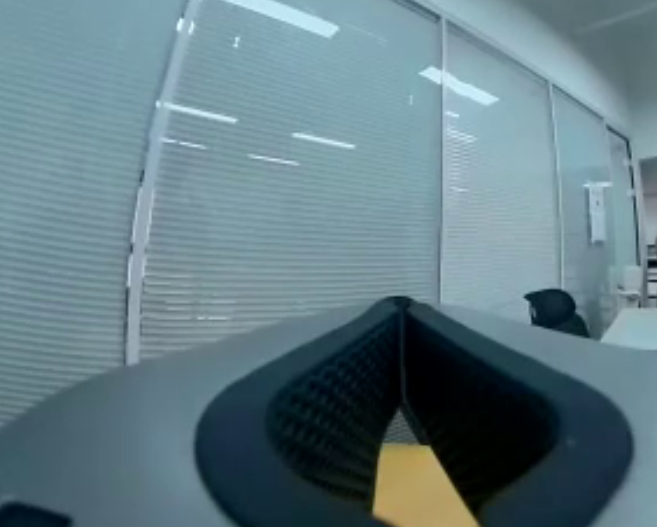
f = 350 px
[request] Is pixel 250,136 at less than 90 in from the camera?
[reply] yes
[request] Out of pixel 231,124 and pixel 585,150, which one is the farther away?
[reply] pixel 585,150
[request] How much distance separates the camera from pixel 336,96, in inches?
[reply] 46 in
[request] Guess how far pixel 215,3 is from the lens. In inches, please.
[reply] 37 in
[request] please estimate depth for pixel 264,40
In inches, please.
[reply] 40 in
[request] Under 30 in from the camera, pixel 548,241?
[reply] no
[request] distance pixel 264,40 and pixel 250,136
In inches, please.
[reply] 13 in
